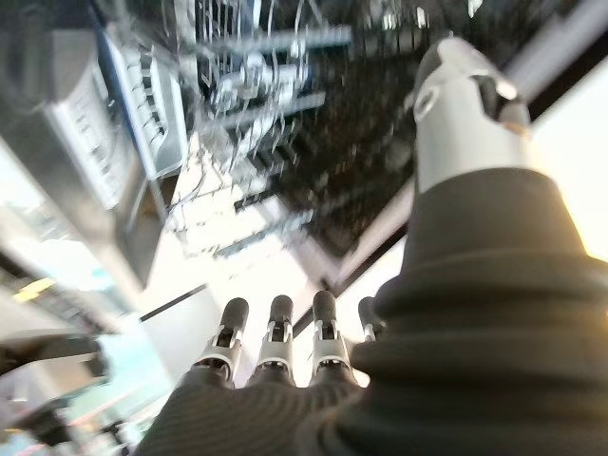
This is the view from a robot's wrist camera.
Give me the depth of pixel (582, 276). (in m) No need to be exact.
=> 0.04
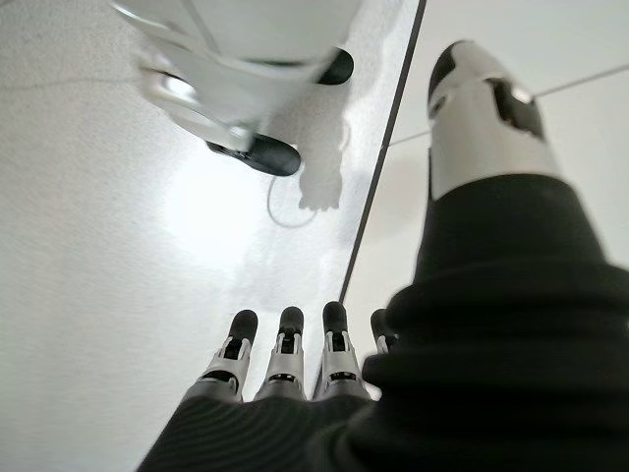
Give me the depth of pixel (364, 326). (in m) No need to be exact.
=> 0.47
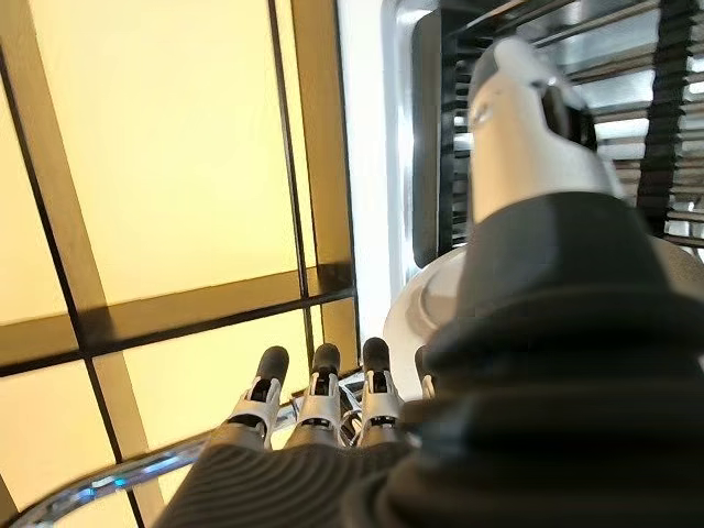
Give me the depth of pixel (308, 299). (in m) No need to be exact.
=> 0.41
